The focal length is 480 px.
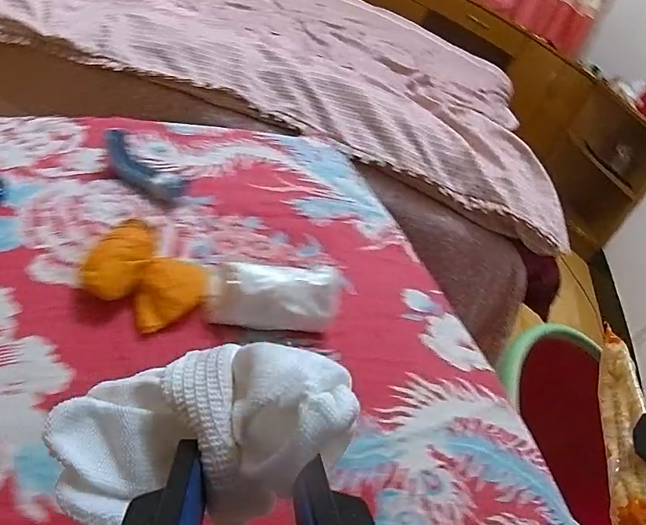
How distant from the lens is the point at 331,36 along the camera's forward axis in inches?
45.65

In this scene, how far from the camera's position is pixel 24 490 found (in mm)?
146

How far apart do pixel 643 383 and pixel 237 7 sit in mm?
1719

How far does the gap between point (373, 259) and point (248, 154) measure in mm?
142

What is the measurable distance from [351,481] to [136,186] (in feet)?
0.770

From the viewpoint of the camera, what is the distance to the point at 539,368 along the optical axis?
45.3cm

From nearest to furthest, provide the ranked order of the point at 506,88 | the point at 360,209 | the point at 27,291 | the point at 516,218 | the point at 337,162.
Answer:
the point at 27,291 → the point at 360,209 → the point at 337,162 → the point at 516,218 → the point at 506,88

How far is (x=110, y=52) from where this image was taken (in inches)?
28.64

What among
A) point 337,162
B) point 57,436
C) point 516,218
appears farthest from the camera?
point 516,218

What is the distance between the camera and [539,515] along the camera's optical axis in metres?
0.241

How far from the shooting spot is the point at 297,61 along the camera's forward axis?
0.807 metres

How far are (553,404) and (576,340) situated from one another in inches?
3.29

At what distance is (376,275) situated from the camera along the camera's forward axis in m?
0.344

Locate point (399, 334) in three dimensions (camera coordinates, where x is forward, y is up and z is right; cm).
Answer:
(30.6, -4.5, 5.0)

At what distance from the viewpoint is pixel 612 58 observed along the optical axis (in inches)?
100.96

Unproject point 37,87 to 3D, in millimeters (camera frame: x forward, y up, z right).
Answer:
(764, 357, -525)

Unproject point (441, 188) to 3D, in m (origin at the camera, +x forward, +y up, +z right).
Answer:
(0.718, 0.115, 0.182)

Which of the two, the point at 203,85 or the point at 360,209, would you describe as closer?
the point at 360,209

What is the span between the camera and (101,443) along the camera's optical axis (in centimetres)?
10.4

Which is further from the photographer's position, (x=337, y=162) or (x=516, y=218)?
(x=516, y=218)

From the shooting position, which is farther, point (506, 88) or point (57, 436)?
point (506, 88)

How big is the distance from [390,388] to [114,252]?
0.168 metres

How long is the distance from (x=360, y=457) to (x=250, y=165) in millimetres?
255
